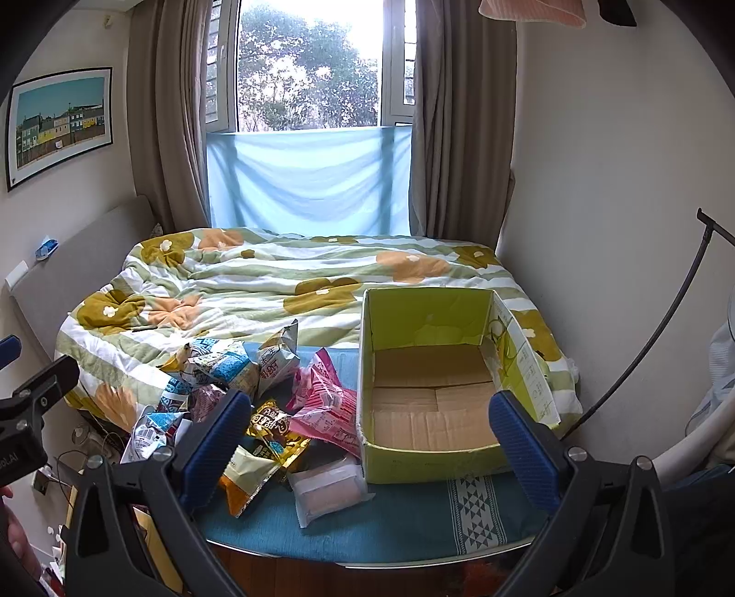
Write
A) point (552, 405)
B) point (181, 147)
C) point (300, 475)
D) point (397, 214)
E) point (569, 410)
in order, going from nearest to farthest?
point (552, 405), point (300, 475), point (569, 410), point (181, 147), point (397, 214)

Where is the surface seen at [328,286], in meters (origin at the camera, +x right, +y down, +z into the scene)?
(-0.153, -0.098, 1.043)

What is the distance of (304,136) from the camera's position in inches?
51.87

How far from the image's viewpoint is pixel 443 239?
4.895 feet

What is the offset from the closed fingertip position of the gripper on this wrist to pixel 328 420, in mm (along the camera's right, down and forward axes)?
(-55, 106, 221)

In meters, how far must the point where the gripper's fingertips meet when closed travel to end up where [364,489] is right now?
0.26

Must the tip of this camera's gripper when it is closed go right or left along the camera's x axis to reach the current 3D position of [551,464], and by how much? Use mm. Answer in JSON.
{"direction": "right", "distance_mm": 54}

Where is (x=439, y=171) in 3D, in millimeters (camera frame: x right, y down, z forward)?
(366, -731, 1296)

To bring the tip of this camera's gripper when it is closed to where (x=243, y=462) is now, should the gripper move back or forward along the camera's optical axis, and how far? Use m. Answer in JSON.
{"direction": "forward", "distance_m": 0.172}

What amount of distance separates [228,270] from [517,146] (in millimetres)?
1542

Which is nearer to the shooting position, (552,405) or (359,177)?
(552,405)

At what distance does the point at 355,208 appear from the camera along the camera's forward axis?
1.58 meters

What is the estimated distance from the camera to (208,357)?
41.1cm

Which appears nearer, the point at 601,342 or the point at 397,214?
the point at 601,342

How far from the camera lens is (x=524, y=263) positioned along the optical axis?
48.15 inches

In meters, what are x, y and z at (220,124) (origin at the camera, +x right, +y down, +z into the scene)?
(-0.869, -1.104, 1.203)

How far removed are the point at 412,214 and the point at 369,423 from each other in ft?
4.53

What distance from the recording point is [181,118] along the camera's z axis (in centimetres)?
95.0

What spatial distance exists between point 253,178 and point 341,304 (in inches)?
42.66

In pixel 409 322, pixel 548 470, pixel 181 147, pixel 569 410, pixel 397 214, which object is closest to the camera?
pixel 548 470

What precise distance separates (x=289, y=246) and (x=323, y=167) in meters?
0.55

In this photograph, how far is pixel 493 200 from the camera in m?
1.37

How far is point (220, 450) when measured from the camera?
0.267ft

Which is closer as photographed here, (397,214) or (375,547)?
(375,547)

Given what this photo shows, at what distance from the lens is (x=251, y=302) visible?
3.202 ft

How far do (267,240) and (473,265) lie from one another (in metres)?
1.04

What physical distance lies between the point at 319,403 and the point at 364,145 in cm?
145.4
